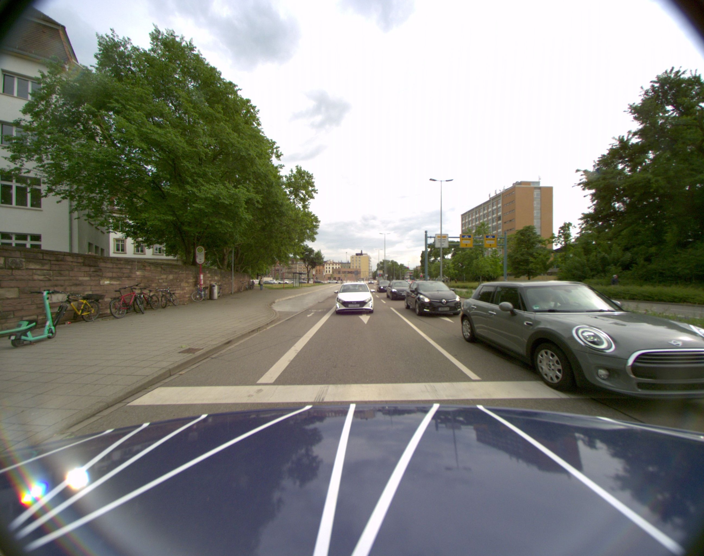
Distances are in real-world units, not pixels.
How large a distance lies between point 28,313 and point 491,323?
11601 millimetres

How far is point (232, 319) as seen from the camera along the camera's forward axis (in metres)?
9.88

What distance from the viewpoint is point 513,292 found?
4407 mm

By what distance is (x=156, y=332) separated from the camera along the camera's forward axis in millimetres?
7425

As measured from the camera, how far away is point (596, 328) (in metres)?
3.29

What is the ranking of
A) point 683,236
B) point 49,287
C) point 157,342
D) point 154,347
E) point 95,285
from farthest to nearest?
point 683,236 → point 95,285 → point 49,287 → point 157,342 → point 154,347

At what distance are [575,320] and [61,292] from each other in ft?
42.4

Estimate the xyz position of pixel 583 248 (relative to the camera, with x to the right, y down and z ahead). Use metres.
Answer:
(31.02, -4.33, 33.39)

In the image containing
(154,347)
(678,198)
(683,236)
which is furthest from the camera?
(683,236)

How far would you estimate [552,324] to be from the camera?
11.7 feet

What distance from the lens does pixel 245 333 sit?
7.51 m

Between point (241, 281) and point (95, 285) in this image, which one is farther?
point (241, 281)

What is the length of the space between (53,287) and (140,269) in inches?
143

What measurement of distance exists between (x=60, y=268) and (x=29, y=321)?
5.58 feet

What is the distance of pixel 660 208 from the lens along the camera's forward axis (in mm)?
22943

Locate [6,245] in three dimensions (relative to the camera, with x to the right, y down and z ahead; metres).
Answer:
(-20.73, -2.13, 14.76)

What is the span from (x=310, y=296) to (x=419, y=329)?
1943 cm

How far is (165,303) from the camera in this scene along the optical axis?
12.0 meters

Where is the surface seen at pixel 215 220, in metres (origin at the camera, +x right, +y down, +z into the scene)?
(-6.95, -3.05, 12.48)

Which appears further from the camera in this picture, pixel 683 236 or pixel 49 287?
pixel 683 236

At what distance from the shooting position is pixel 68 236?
16.0 meters

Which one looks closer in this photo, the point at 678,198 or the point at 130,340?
the point at 130,340

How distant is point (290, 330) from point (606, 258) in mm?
40729
